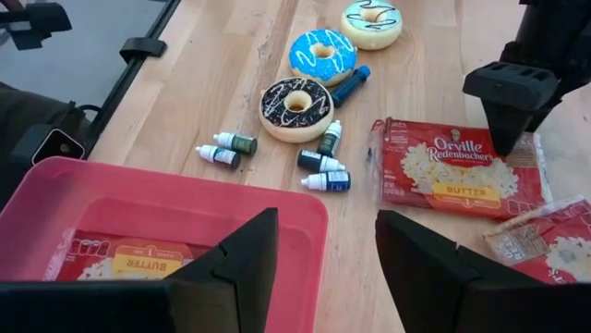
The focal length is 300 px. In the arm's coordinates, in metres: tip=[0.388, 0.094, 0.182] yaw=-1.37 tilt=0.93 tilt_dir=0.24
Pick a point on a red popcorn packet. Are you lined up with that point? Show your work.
Red popcorn packet: at (444, 172)
Going straight down, the gripper lands at: (320, 298)
Gap right in the picture ≈ 0.128 m
Gap up in the picture ≈ 0.112 m
Picture right, in the arm's axes = (cos(yaw), sin(yaw)) = (cos(-1.37), sin(-1.37)) = (0.199, -0.980)
Picture up, in the arm's axes = (-sin(yaw), cos(yaw)) = (0.980, 0.199)
Move = gap right × picture right + gap up × picture up = 0.128 × (0.199, -0.980) + 0.112 × (0.980, 0.199) = (0.135, -0.103) m
Goal = tip + move = (0.388, 0.094) + (0.135, -0.103) = (0.523, -0.009) m
Length of the move = √(0.135² + (-0.103)²) = 0.170 m
Lined up (within 0.02 m)? 0.170 ≥ 0.02, so no
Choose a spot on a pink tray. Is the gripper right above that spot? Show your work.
Pink tray: at (75, 194)
Going straight down, the gripper lands at: (320, 298)
Gap right in the picture ≈ -0.240 m
Gap up in the picture ≈ 0.092 m
Picture right, in the arm's axes = (cos(yaw), sin(yaw)) = (cos(-1.37), sin(-1.37)) = (0.199, -0.980)
Picture up, in the arm's axes = (-sin(yaw), cos(yaw)) = (0.980, 0.199)
Move = gap right × picture right + gap up × picture up = -0.240 × (0.199, -0.980) + 0.092 × (0.980, 0.199) = (0.042, 0.254) m
Goal = tip + move = (0.388, 0.094) + (0.042, 0.254) = (0.430, 0.348) m
Length of the move = √(0.042² + 0.254²) = 0.257 m
Lined up (within 0.02 m)? 0.257 ≥ 0.02, so no
